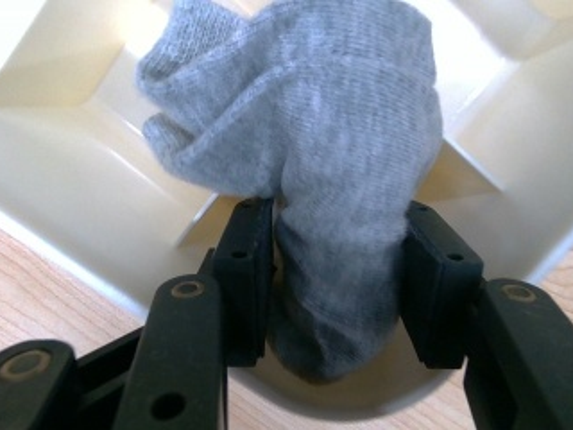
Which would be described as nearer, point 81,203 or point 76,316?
point 81,203

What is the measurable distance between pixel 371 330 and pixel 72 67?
114 millimetres

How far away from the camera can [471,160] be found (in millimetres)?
97

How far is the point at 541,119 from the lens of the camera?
0.105 metres

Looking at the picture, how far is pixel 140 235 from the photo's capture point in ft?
0.323

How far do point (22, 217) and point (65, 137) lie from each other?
0.048 meters

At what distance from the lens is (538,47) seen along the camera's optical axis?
0.132m

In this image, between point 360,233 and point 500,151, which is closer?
point 360,233

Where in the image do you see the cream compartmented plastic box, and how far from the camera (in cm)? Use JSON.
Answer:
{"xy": [54, 180], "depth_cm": 9.2}

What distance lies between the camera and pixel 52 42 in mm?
103

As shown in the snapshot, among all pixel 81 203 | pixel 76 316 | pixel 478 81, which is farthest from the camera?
pixel 76 316

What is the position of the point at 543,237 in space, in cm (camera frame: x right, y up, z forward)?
(5.2, -0.5, 7.7)

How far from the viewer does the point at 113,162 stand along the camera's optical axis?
0.402ft

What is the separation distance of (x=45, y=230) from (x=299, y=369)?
0.059 m

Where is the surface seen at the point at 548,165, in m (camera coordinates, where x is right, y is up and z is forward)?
(0.062, 0.012, 0.090)

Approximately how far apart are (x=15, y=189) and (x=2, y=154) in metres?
0.013

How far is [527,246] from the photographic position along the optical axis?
0.079 m

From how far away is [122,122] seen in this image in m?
0.141
